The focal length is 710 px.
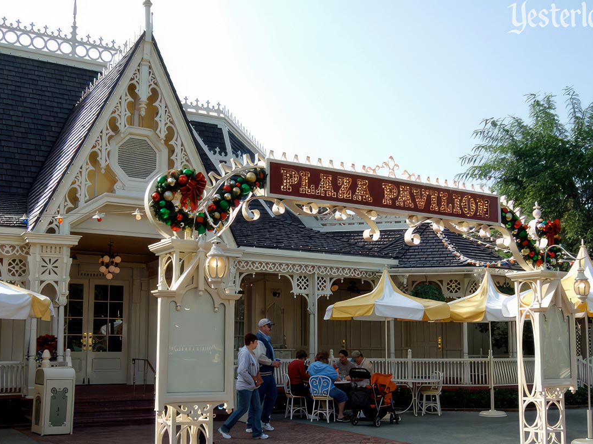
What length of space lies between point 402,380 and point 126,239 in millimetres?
6490

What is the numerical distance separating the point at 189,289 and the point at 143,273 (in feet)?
32.3

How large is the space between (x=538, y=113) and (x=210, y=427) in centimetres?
1878

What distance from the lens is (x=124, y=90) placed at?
1453 cm

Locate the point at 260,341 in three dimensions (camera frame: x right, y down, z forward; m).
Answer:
(-0.60, 2.02, 11.94)

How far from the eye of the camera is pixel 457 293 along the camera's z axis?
713 inches

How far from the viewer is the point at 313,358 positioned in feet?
53.6

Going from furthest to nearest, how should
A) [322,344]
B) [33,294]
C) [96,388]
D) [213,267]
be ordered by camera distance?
1. [322,344]
2. [96,388]
3. [33,294]
4. [213,267]

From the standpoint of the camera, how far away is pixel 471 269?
687 inches

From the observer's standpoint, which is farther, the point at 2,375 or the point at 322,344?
the point at 322,344

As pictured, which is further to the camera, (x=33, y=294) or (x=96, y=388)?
(x=96, y=388)

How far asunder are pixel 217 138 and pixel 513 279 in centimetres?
1204

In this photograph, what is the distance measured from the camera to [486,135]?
23796mm

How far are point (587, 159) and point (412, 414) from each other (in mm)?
10427

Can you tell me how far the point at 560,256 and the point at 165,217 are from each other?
21.7 ft

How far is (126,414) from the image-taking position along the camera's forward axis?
13.3 meters

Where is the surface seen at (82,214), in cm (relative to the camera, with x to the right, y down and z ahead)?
(-411, -15, 1354)

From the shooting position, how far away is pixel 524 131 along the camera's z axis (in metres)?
22.9

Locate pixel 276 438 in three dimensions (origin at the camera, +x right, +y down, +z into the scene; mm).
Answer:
(-324, 3437, 11170)

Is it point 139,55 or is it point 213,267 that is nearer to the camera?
point 213,267

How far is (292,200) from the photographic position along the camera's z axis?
848cm

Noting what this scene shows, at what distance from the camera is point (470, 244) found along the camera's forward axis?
19663 millimetres

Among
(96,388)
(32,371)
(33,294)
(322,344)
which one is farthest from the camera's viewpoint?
(322,344)
